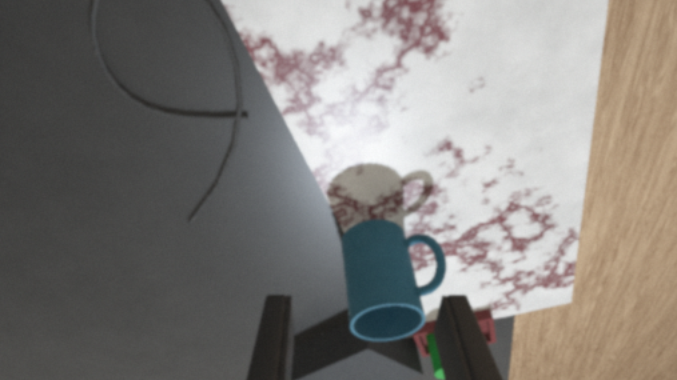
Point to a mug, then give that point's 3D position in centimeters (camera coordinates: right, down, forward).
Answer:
[386,279], at (4.5, 8.4, 39.9)

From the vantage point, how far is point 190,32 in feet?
0.972

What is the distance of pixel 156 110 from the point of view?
1.093ft

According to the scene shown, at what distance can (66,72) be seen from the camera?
30.9cm

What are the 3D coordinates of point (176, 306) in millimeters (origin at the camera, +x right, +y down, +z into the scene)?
(-210, 151, 544)

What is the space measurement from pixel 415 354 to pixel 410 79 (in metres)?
0.467

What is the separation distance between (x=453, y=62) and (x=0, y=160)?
1.271ft

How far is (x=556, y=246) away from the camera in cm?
51.3

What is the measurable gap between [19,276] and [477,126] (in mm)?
519

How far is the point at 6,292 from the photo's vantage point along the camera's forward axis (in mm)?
494

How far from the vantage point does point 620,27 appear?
4.420 feet

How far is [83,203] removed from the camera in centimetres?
40.2

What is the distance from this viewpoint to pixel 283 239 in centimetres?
46.5

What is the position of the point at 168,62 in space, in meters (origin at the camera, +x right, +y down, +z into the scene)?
(-0.125, -0.094, 0.310)

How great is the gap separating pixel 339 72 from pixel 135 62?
0.151 m
